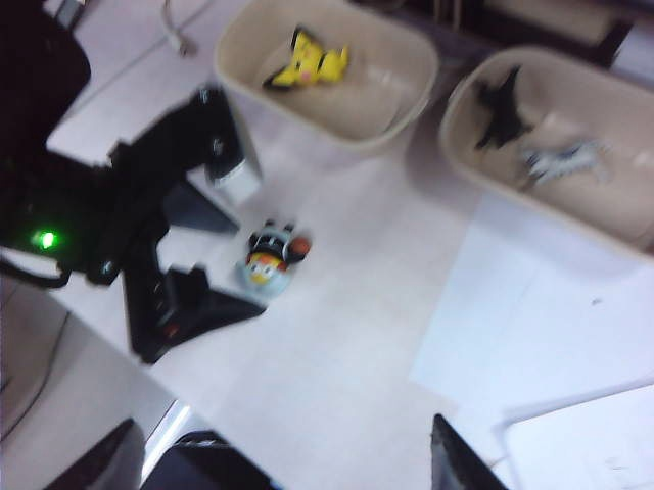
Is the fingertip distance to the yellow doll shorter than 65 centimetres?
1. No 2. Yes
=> 2
